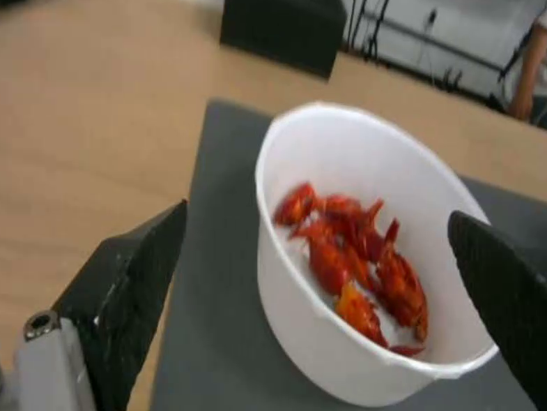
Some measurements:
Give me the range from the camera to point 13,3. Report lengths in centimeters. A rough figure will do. 50
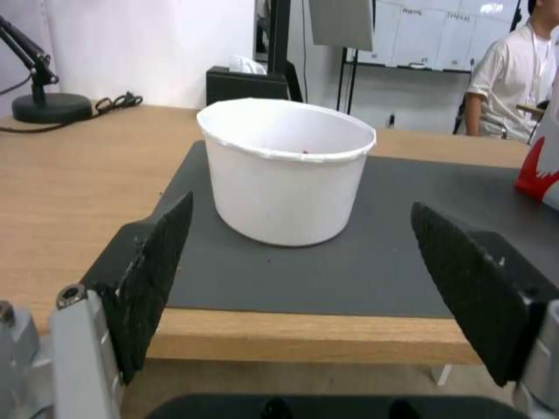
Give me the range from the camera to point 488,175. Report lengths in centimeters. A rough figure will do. 61
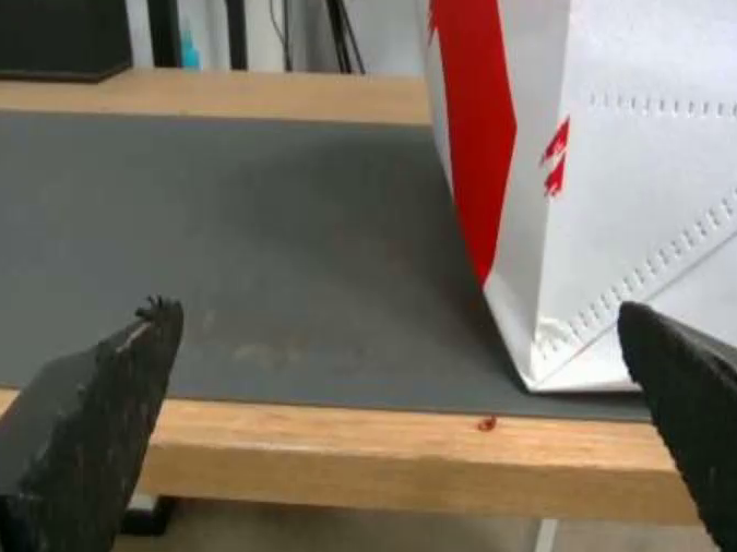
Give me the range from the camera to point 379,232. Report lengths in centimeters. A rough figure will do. 39
